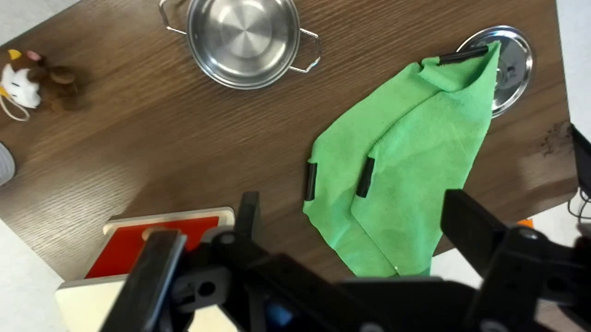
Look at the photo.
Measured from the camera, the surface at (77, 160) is 37 cm away.
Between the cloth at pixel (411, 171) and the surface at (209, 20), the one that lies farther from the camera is the cloth at pixel (411, 171).
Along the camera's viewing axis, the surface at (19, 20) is 32 cm out.
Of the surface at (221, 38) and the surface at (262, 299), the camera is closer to the surface at (262, 299).
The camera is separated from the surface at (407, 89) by 36 cm.
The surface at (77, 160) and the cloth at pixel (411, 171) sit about 38 cm from each other.
